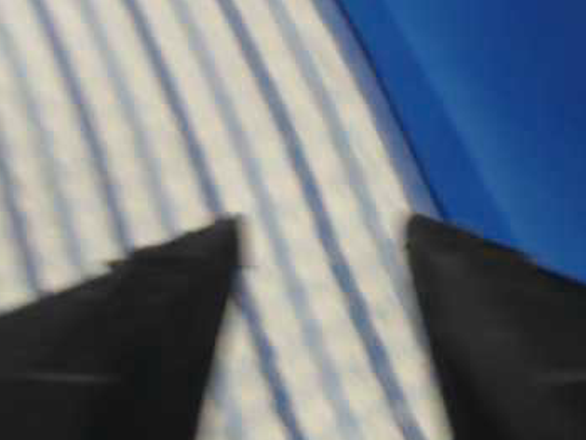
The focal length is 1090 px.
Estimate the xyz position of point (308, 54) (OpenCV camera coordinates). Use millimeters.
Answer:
(5, -52, 340)

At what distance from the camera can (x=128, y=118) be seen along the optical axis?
1.109 feet

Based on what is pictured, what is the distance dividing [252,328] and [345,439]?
0.041 m

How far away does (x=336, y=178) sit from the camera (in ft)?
1.054

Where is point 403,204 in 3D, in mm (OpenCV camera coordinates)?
(32, -5, 316)

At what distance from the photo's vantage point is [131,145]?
0.334 m

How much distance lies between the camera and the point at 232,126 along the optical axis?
333mm

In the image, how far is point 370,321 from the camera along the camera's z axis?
302mm

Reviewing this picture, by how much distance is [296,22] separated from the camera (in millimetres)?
346

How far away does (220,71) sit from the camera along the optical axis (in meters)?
0.341

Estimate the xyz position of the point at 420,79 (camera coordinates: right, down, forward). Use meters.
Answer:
(0.039, -0.043, 0.333)

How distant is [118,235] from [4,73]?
0.237 feet

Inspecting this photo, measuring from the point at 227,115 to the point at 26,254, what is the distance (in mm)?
73

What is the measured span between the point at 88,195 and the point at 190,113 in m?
0.040

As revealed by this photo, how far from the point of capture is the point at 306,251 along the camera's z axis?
31.3 centimetres

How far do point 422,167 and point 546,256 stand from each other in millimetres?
45

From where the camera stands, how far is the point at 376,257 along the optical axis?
1.016 ft

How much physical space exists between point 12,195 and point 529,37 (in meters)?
0.165
